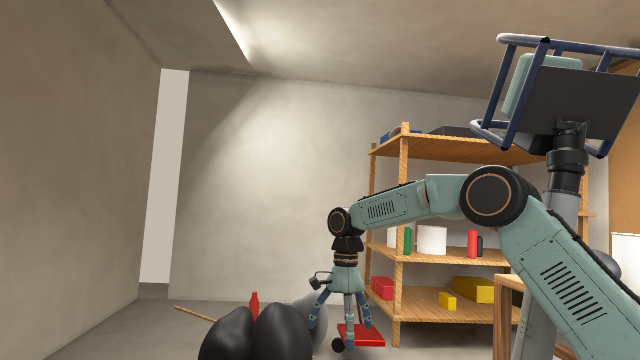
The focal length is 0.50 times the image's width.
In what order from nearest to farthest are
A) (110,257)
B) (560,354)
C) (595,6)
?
1. (560,354)
2. (595,6)
3. (110,257)

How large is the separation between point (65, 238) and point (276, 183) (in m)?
2.326

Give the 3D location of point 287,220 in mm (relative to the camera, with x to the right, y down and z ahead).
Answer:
(-433, 539, 4396)

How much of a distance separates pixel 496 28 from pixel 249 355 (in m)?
3.365

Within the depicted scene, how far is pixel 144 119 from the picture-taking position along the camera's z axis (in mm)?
3959

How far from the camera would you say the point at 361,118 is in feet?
15.122

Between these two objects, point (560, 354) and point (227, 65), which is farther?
point (227, 65)

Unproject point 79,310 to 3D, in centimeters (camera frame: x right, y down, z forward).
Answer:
(-212.8, 115.5, 292.3)

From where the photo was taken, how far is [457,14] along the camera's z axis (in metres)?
2.834

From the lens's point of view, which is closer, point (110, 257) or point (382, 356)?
point (382, 356)

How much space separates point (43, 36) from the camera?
7.463ft

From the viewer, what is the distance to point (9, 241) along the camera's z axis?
83.21 inches

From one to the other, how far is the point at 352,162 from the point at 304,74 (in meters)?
1.336

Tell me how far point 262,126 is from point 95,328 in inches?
112.02

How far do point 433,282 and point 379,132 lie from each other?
220.6 centimetres

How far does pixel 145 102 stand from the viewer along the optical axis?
3953mm

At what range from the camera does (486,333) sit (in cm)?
366.4

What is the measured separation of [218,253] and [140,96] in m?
2.108

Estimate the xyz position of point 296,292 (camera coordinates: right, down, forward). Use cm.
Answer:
(-30.9, 147.9, 434.3)

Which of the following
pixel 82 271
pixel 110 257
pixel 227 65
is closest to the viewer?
pixel 82 271

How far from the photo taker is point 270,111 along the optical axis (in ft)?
14.679

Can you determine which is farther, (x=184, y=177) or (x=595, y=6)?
(x=184, y=177)

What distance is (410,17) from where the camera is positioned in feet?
9.585
